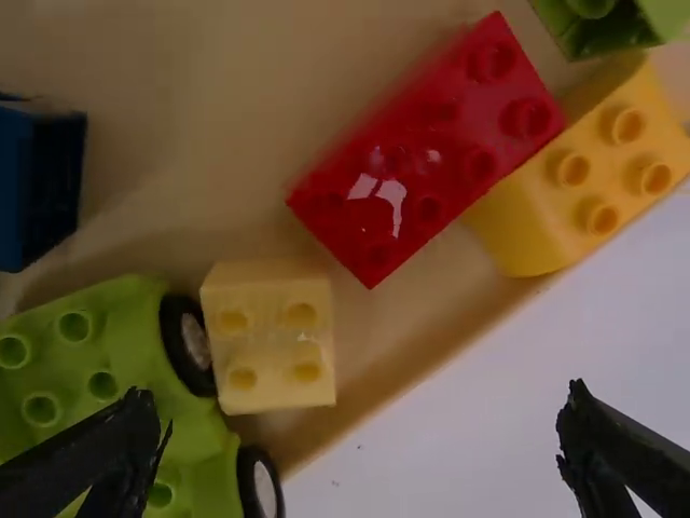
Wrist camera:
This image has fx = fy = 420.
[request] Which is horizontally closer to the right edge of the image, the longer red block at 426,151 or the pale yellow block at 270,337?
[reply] the longer red block
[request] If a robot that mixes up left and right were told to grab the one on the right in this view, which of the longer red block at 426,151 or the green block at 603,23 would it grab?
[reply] the longer red block
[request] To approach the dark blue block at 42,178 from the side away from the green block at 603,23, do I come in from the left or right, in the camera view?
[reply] left
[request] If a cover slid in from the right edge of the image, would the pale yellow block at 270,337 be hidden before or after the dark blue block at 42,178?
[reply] before
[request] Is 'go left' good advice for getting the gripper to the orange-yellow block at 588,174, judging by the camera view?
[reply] no
